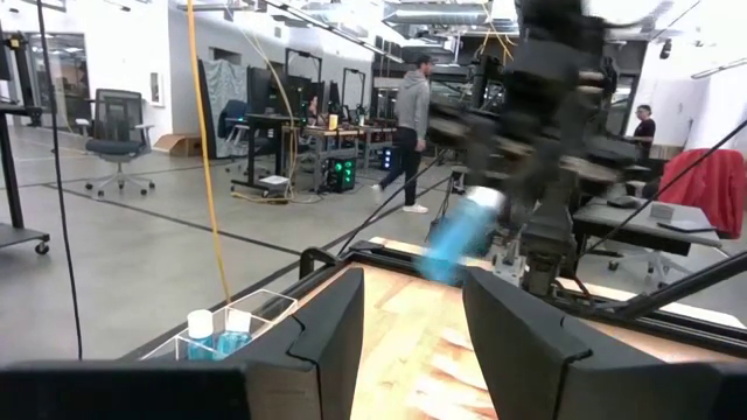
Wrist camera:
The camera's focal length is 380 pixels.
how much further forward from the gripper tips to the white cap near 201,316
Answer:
226mm
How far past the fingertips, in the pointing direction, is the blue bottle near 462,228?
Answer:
163mm
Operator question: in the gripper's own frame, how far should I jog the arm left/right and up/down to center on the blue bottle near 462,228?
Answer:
Right: 53mm; down: 50mm
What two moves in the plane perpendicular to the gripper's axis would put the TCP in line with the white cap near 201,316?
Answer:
Left: 189mm; down: 173mm
